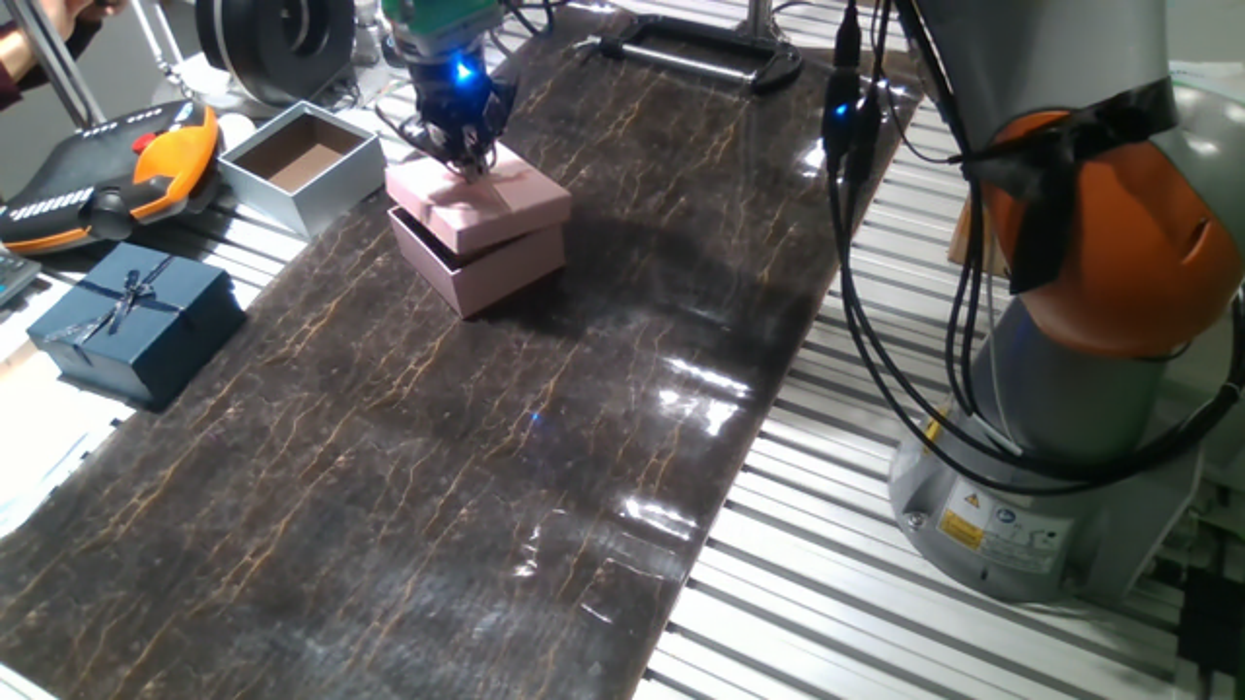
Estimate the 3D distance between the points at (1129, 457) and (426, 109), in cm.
69.2
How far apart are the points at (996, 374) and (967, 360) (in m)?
0.032
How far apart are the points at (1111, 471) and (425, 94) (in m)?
0.684
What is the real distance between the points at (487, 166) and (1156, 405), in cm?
68.1
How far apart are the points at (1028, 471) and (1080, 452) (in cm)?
3.9
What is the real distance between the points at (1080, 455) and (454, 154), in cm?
66.3
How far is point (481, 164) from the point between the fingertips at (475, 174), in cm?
1.8
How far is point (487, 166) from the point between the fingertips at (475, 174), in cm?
2.1
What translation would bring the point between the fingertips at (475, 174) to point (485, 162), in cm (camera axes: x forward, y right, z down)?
-1.9, 1.4, -0.9
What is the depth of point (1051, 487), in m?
0.663
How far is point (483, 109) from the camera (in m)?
0.924
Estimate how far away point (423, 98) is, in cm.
88.6
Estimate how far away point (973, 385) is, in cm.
69.1
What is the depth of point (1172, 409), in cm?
64.5
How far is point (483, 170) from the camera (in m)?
0.995
